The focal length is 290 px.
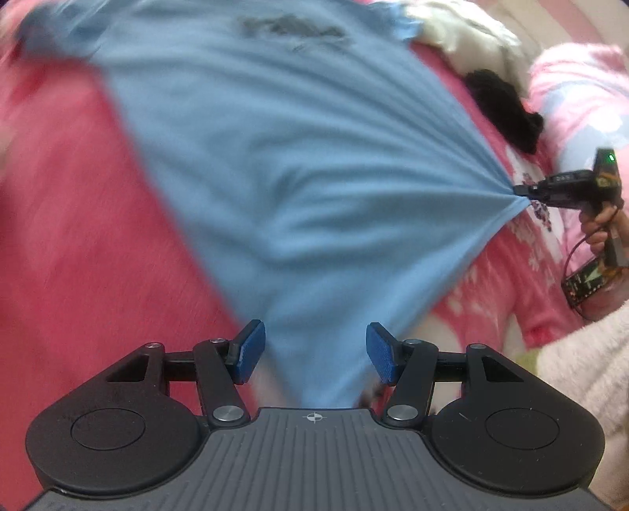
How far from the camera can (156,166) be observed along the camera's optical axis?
0.169 m

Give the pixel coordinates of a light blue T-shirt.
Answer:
[283,169]

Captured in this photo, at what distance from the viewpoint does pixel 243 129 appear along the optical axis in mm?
197

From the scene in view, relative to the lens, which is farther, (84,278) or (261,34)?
(261,34)

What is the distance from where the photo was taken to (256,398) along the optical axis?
0.497ft

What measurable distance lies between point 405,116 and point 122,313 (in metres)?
0.315

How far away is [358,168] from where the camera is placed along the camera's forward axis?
9.05 inches

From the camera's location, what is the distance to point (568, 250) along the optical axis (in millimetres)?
447

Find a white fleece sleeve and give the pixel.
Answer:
(582, 377)

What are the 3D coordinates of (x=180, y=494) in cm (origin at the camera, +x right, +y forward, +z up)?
(-2.5, 3.6, -4.3)

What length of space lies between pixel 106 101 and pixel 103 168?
73 mm

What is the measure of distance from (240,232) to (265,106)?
0.109 metres

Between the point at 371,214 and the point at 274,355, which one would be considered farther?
the point at 371,214

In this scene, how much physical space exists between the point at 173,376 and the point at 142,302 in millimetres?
77

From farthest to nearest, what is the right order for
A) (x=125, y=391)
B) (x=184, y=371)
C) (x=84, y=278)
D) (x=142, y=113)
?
(x=142, y=113), (x=84, y=278), (x=184, y=371), (x=125, y=391)

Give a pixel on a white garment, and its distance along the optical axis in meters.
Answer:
[468, 43], 0.416 meters

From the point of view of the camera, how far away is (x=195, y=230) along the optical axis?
0.165 m

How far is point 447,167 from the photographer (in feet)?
0.943

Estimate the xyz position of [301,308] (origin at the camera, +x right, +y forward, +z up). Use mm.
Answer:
(-9, 176, -30)

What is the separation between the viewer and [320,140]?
0.734ft

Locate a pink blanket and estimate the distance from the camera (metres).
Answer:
(79, 236), 0.136 metres
